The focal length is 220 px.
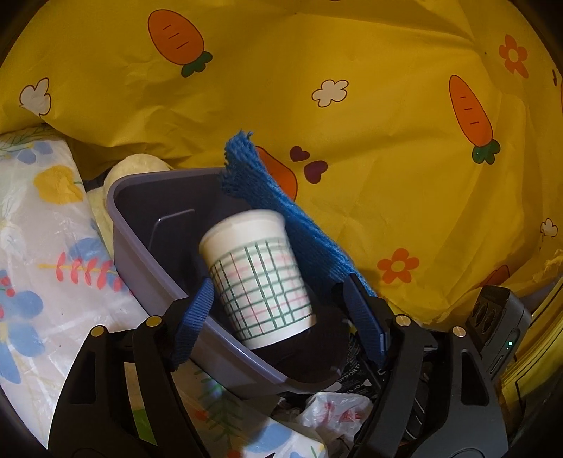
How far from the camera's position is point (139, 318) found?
5.52 inches

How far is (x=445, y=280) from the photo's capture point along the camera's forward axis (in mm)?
315

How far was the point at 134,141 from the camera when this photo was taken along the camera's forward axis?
0.321m

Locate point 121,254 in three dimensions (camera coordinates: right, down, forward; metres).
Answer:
(-0.129, 0.025, 0.141)

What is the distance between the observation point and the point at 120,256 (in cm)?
14.5

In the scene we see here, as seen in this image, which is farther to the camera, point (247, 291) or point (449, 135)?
point (449, 135)

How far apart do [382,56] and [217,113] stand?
35.4 cm

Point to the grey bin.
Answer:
[148, 247]

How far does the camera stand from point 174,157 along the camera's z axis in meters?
0.431

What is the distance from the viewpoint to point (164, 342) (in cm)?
6.4

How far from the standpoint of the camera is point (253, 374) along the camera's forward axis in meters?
0.111

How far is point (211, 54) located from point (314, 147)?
0.275 metres

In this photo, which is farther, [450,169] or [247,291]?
[450,169]

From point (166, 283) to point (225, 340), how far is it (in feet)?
0.149

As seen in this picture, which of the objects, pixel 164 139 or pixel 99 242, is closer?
pixel 99 242

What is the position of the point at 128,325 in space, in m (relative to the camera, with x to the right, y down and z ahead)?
(-0.123, 0.083, 0.130)

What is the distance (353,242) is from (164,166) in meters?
0.373

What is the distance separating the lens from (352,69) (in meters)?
0.293
